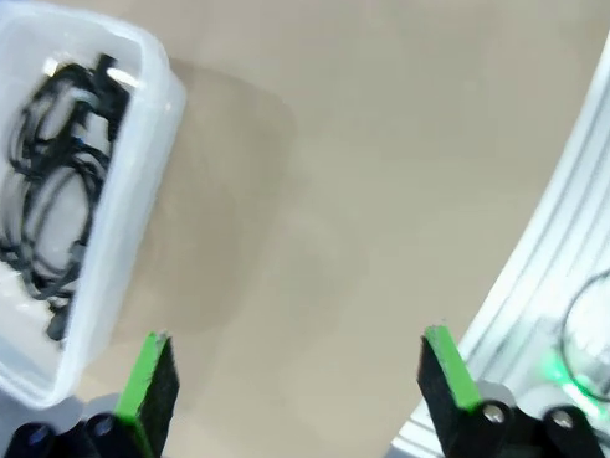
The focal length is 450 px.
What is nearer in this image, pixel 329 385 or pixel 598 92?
pixel 329 385

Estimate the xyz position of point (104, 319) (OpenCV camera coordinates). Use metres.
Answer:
(-0.195, 0.089, 0.404)

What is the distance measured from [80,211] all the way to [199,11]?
9.15 inches

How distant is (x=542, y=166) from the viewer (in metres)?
0.369

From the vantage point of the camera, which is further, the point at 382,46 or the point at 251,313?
the point at 251,313

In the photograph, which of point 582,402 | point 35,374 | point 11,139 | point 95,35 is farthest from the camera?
point 582,402

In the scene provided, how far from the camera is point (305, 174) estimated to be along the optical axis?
0.397 metres

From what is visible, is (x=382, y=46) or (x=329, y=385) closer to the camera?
(x=382, y=46)

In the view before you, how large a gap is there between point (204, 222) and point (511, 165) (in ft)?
0.937

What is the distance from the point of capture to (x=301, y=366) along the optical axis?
1.353ft

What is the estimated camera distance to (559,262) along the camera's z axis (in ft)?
1.680

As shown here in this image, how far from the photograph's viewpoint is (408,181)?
0.386 m

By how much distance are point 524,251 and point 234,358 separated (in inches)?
14.50

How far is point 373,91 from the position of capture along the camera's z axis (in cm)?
38.3

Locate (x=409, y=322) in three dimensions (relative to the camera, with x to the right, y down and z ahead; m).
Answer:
(0.095, 0.084, 0.396)

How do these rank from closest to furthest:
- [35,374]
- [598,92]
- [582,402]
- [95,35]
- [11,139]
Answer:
[95,35], [35,374], [11,139], [582,402], [598,92]

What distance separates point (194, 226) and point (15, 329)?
0.789 ft

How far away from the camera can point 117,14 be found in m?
0.407

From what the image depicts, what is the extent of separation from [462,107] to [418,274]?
15.5 centimetres

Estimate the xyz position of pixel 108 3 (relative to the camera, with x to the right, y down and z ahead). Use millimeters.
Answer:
(-209, -241, 407)

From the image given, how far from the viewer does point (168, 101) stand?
0.365m

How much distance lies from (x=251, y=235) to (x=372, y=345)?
0.492 feet

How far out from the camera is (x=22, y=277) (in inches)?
15.29
